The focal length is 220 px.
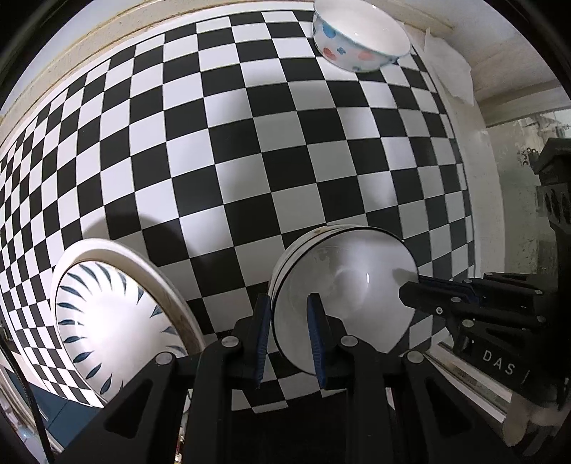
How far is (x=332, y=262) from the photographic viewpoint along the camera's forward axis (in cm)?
18.5

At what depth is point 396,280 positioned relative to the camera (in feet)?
0.533

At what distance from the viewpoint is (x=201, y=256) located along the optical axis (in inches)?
8.23

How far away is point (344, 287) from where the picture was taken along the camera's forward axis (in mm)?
186

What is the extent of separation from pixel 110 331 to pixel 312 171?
30.9 centimetres

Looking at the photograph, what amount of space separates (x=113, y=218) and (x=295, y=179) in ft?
0.693

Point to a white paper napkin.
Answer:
[449,67]

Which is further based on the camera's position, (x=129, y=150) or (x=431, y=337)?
(x=431, y=337)

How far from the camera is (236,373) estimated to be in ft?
0.212

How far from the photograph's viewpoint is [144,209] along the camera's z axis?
194mm

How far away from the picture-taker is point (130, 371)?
0.185 m

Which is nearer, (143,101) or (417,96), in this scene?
(143,101)

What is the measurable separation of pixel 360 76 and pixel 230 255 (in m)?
0.285

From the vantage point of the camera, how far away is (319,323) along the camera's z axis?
0.292 feet

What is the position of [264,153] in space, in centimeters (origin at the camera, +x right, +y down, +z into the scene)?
(-2.3, -9.1, 21.2)

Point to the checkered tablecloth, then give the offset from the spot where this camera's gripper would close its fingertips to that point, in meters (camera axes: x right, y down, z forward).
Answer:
(249,160), offset (-0.037, -0.117, 0.079)

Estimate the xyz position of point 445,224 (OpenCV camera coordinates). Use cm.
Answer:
(23.4, -2.4, 25.6)

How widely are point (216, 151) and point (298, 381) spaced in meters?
0.289

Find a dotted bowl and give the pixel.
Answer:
[360, 39]
